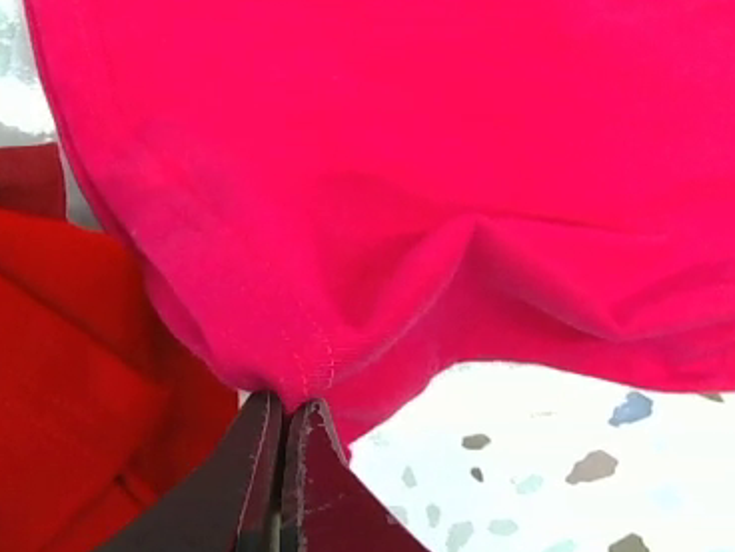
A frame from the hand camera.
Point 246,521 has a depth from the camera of 8.5 cm.
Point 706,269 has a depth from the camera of 28.2 cm.
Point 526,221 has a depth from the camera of 26.9 cm.
